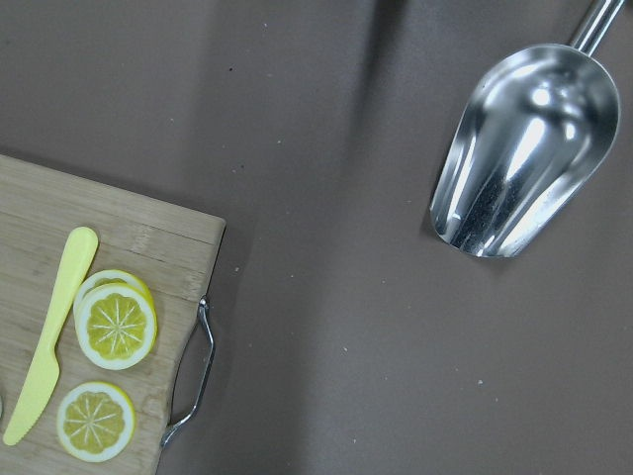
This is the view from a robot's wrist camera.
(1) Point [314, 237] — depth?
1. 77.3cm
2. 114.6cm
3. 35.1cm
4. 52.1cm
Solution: 3
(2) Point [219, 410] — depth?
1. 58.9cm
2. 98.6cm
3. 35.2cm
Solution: 3
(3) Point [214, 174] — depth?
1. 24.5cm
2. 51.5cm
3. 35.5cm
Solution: 3
